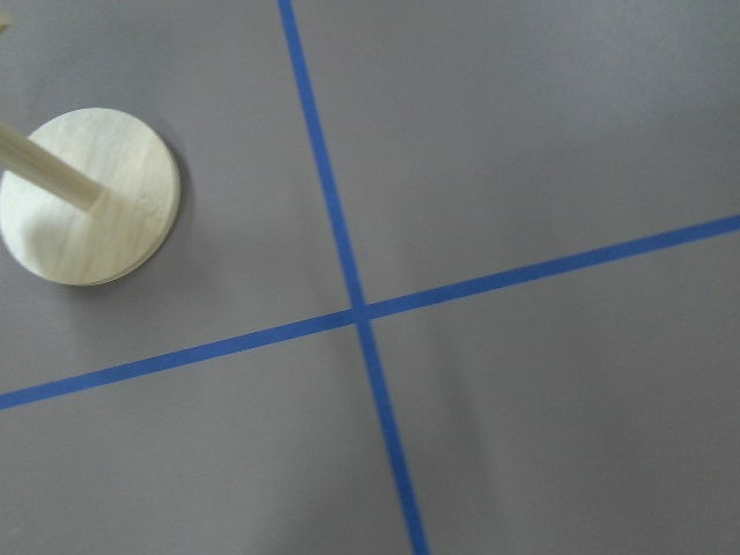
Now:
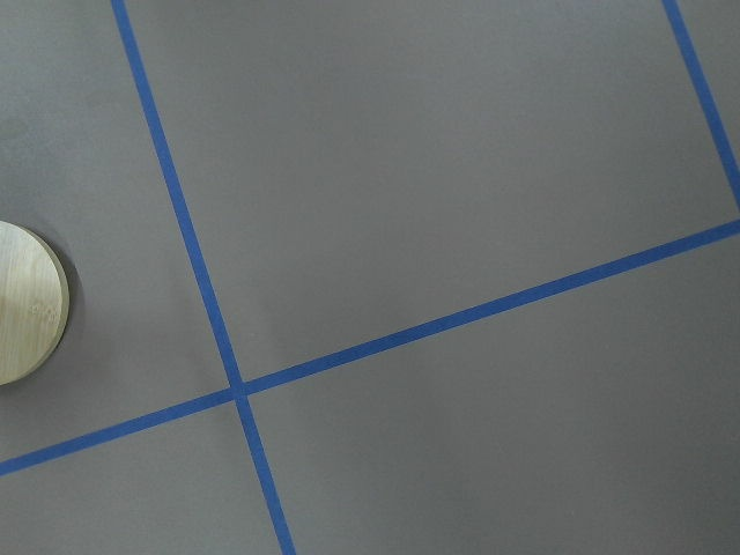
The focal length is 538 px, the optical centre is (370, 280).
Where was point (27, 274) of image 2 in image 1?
[138, 167]
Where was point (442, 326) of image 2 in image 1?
[603, 256]
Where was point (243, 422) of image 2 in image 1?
[363, 350]
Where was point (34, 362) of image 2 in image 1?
[132, 262]
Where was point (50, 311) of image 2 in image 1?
[158, 207]
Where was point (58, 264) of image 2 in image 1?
[172, 159]
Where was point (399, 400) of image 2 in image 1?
[550, 337]
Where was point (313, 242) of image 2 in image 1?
[457, 155]
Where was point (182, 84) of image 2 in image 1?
out of view
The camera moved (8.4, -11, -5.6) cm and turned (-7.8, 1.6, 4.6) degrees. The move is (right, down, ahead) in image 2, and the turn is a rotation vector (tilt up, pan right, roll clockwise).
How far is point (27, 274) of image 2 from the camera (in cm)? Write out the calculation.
In image 1: (138, 167)
Lens distortion: small
Corrected for the turn = (138, 167) rotated by (7.8, -1.6, -4.6) degrees = (99, 107)
Parallax in y = 107 − 274 = -167 px
Pixels from centre = 107 − 280 = -173 px
Depth = (focal length × move down − pixels from centre × move ahead) ÷ parallax = (538 × (-11) − (-173) × (-5.6)) ÷ (-167) = (-5918 − 968.8) ÷ (-167) = -6886.8 ÷ (-167) = 41.2 cm
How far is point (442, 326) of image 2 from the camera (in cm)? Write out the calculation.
In image 1: (603, 256)
Lens distortion: small
Corrected for the turn = (603, 256) rotated by (7.8, -1.6, -4.6) degrees = (584, 164)
Parallax in y = 164 − 326 = -162 px
Pixels from centre = 164 − 280 = -116 px
Depth = (focal length × move down − pixels from centre × move ahead) ÷ parallax = (538 × (-11) − (-116) × (-5.6)) ÷ (-162) = (-5918 − 649.6) ÷ (-162) = -6567.6 ÷ (-162) = 40.5 cm
